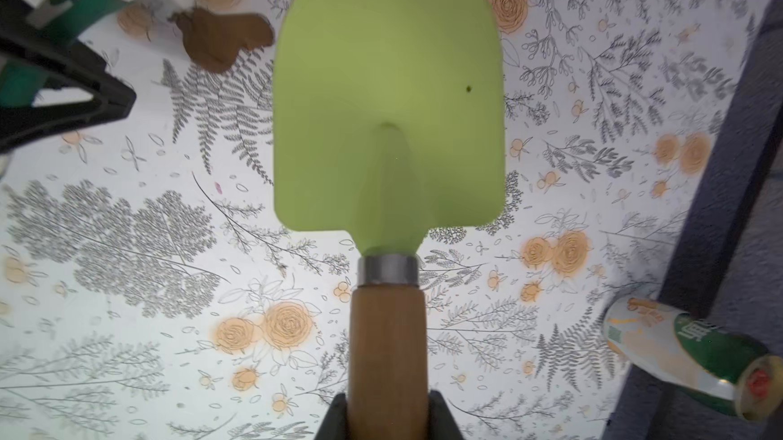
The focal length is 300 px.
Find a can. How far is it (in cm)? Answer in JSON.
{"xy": [718, 363], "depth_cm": 24.0}
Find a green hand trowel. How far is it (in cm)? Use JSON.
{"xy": [388, 79], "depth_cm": 9.6}
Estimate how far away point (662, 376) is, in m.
0.277
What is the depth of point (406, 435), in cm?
6.9
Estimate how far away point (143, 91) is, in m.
0.202
